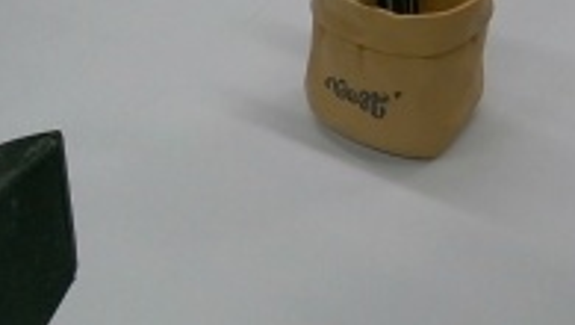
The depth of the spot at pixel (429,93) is 26.6 centimetres.
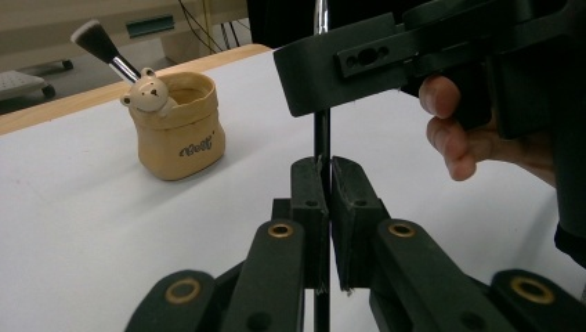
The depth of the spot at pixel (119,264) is 22.4 centimetres.
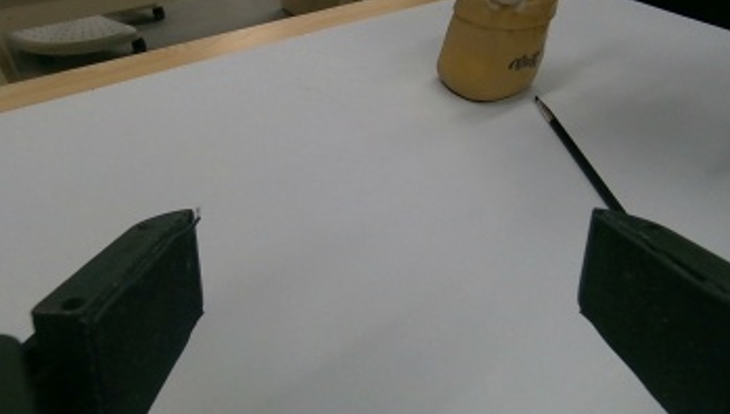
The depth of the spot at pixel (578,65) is 43.0 centimetres.
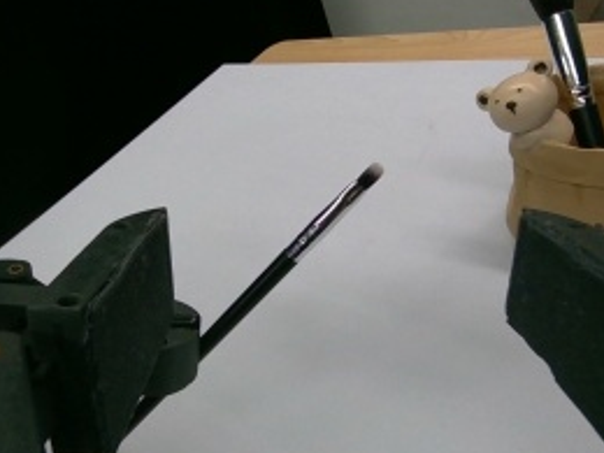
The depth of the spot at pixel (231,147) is 48.6 centimetres.
